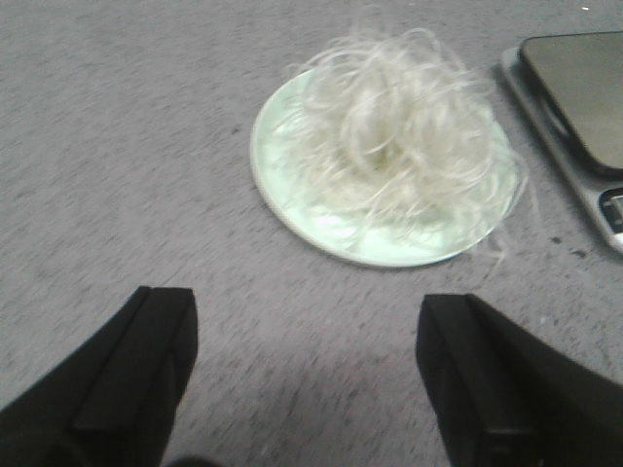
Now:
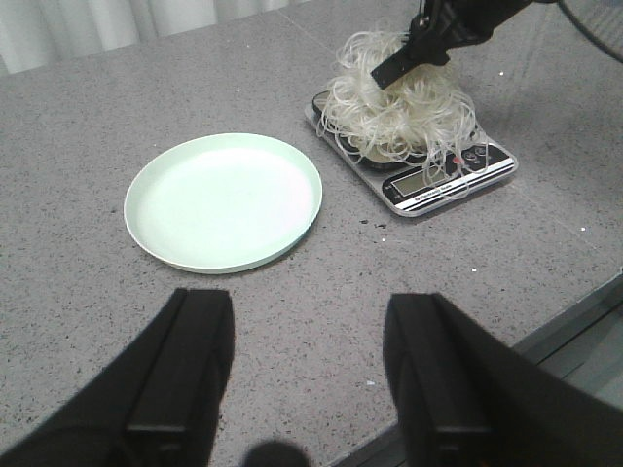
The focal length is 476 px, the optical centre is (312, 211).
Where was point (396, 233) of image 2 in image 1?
[599, 272]
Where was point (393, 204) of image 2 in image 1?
[612, 231]
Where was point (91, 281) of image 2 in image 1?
[194, 218]
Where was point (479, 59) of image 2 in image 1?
out of view
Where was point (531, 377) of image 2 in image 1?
on the gripper
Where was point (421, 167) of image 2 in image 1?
out of view
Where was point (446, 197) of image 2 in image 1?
out of view
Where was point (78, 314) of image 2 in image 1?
[171, 259]
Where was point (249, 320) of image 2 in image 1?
[383, 339]
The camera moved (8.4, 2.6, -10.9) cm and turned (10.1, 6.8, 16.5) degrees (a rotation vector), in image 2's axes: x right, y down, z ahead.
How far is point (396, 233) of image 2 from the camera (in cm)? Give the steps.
Match in image 1: (599, 272)
Lens distortion: small
Corrected for the turn = (599, 272) rotated by (-10.1, -6.8, -16.5) degrees = (550, 278)
Disparity in x = 550 - 396 = 154 px
Pixels from centre = 550 - 312 = 238 px
Depth = (focal length × move right - pixels from centre × move ahead) / disparity = (476 × 8.4 - 238 × (-10.9)) / 154 = (3998.4 - (-2594.2)) / 154 = 6592.6 / 154 = 42.8 cm
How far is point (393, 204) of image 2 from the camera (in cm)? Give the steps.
Match in image 1: (612, 231)
Lens distortion: small
Corrected for the turn = (612, 231) rotated by (-10.1, -6.8, -16.5) degrees = (546, 237)
Disparity in x = 546 - 393 = 153 px
Pixels from centre = 546 - 312 = 234 px
Depth = (focal length × move right - pixels from centre × move ahead) / disparity = (476 × 8.4 - 234 × (-10.9)) / 153 = (3998.4 - (-2550.6)) / 153 = 6549 / 153 = 42.8 cm
